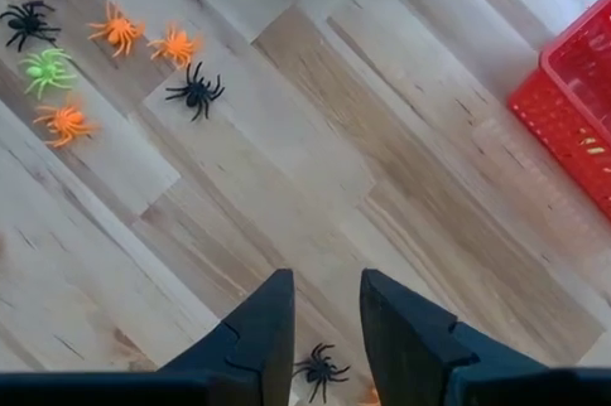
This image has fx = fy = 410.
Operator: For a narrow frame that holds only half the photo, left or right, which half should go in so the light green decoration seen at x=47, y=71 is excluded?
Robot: right
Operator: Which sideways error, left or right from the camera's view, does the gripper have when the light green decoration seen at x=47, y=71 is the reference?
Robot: right
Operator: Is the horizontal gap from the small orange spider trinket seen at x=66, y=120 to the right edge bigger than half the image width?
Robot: yes
